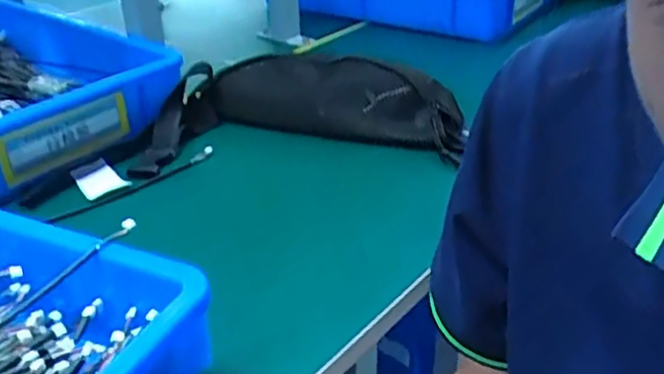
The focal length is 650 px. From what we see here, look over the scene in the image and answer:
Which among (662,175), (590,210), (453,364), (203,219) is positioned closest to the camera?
(662,175)

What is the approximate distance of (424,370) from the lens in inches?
40.06

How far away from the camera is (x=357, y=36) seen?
3.038 ft

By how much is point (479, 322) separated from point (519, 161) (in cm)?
10.2

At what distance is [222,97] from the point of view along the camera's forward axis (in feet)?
2.128

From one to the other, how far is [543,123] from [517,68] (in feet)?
0.123

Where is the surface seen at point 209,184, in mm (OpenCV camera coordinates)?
(-122, -2, 654)

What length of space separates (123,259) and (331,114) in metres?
0.340

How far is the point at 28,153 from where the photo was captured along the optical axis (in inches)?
23.82

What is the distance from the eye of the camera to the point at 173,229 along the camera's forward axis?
0.663 m

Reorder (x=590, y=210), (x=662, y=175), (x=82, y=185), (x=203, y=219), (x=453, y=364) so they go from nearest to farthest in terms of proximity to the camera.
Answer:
1. (x=662, y=175)
2. (x=590, y=210)
3. (x=82, y=185)
4. (x=203, y=219)
5. (x=453, y=364)

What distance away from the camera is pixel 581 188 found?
29.3cm

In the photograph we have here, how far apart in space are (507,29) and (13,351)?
779mm

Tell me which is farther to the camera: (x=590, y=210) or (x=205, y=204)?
(x=205, y=204)

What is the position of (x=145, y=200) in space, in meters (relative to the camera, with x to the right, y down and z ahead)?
(-0.174, 0.012, 0.612)

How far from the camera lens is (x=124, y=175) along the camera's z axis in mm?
609

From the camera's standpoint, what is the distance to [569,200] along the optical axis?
0.976ft

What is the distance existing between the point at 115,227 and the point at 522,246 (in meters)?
0.416

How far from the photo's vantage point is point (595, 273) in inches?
11.36

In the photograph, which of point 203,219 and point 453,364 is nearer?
point 203,219

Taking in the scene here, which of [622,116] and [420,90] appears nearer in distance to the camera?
[622,116]

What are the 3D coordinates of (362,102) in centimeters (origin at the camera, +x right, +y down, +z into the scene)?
(3.1, -8.8, 68.3)

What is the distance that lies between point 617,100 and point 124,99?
1.685ft
